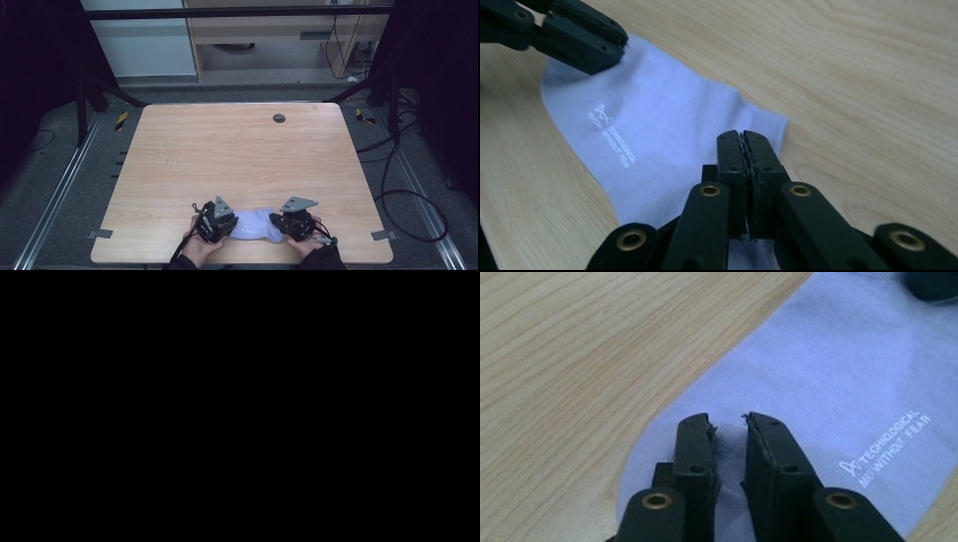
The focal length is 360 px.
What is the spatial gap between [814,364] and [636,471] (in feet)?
0.232

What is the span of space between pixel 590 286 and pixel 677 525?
0.126 meters

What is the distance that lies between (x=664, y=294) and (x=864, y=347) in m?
0.083

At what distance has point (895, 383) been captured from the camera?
0.125 m

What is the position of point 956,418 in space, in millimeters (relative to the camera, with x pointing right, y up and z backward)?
(75, -4, -119)

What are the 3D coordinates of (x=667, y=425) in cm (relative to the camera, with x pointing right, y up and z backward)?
(-1.6, -0.6, -11.3)

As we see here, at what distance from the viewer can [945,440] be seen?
4.50 inches

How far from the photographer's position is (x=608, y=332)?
14.3 centimetres

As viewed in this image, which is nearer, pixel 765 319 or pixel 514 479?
pixel 514 479

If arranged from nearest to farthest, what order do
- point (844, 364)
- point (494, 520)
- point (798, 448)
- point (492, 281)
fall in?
point (798, 448) < point (494, 520) < point (844, 364) < point (492, 281)

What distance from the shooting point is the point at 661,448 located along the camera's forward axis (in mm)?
105

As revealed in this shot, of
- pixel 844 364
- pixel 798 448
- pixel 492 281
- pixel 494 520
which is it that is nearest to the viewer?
pixel 798 448

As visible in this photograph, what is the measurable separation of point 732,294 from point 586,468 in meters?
0.094

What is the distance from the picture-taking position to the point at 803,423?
112mm

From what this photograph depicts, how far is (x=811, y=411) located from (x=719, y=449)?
3.4 centimetres

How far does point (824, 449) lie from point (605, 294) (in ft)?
0.358

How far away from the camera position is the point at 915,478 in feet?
0.345

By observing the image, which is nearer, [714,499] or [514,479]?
[714,499]

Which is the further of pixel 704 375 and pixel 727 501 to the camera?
pixel 704 375

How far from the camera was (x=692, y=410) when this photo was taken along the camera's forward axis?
0.372 ft

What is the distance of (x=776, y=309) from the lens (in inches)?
6.09

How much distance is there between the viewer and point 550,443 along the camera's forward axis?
0.120 meters

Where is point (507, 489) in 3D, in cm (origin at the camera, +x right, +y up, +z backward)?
(-6.9, -2.7, -11.1)
